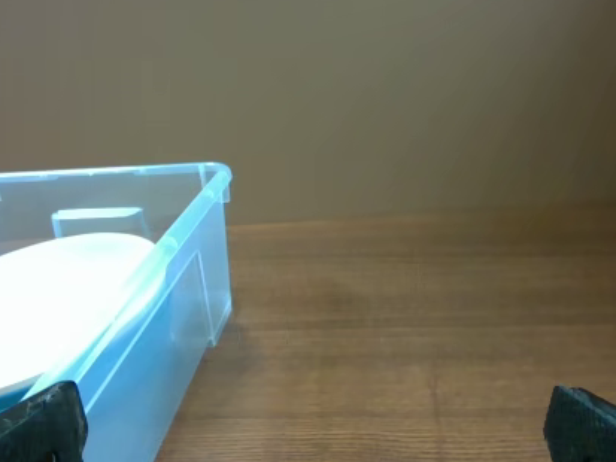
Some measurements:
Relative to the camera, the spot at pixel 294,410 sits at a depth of 33.8 cm.
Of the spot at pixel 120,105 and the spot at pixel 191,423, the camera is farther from the spot at pixel 120,105.
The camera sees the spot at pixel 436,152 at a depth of 59.1 cm.
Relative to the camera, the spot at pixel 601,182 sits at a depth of 59.8 cm.
